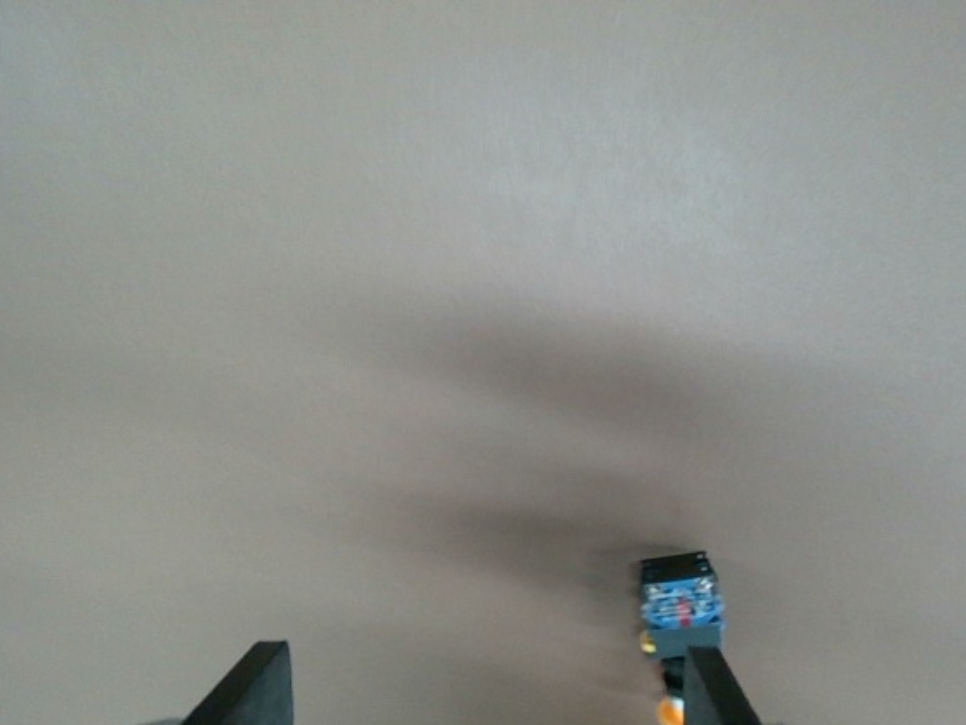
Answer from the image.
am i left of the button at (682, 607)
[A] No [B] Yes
B
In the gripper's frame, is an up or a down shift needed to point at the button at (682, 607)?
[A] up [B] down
B
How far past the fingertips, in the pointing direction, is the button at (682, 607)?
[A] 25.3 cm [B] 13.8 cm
B
